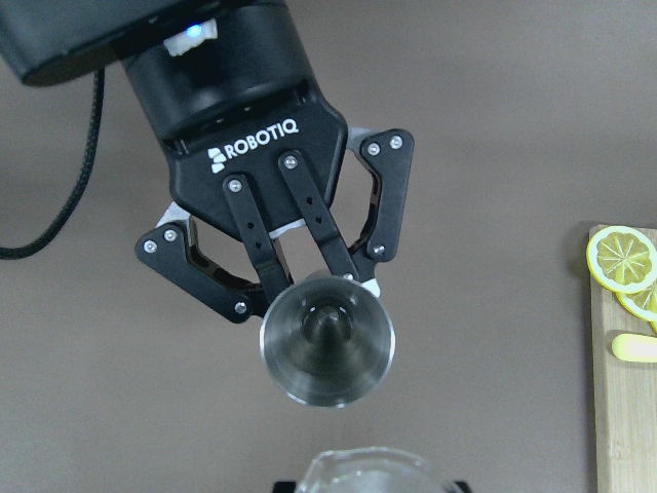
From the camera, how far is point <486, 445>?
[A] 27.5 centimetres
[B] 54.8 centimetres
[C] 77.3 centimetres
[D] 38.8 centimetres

D

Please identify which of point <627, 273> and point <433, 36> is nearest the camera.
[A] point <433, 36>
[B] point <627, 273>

B

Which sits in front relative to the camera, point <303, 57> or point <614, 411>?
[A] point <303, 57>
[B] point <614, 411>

A

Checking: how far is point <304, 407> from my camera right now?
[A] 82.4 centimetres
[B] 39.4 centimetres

B

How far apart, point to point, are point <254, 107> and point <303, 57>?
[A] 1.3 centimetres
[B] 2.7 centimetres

B

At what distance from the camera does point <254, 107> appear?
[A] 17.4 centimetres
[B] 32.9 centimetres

A

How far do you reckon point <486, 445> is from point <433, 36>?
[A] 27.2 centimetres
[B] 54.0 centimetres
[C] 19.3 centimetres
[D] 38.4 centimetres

D

